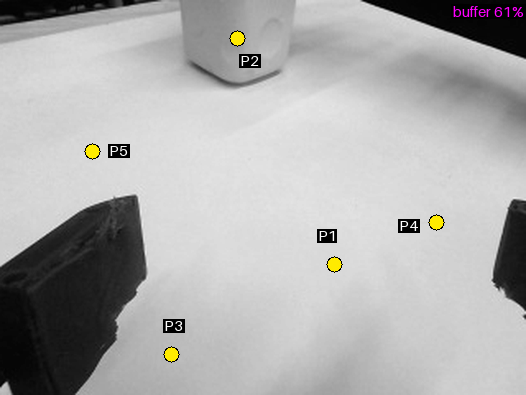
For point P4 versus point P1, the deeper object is point P4.
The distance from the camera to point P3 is sixteen centimetres.
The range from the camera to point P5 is twenty-five centimetres.
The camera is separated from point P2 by thirty centimetres.
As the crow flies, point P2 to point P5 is fourteen centimetres.
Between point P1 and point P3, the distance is nine centimetres.
